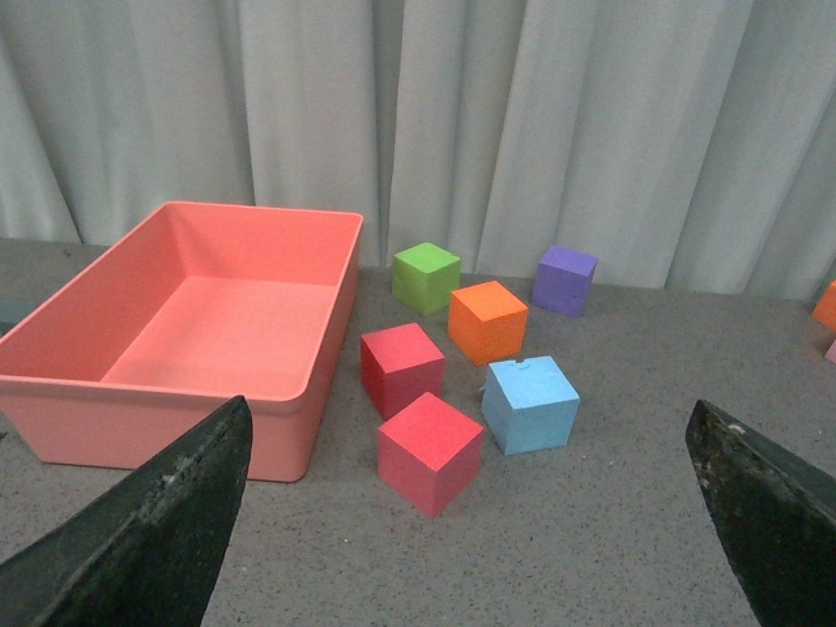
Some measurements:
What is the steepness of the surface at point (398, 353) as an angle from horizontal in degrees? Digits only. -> 0
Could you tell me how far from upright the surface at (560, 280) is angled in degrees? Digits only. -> 4
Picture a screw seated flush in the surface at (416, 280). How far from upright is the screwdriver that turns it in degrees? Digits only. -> 89
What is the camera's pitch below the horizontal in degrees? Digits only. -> 33
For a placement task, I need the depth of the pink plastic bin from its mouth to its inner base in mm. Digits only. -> 100
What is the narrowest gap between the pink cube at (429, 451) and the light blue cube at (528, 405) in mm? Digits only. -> 39
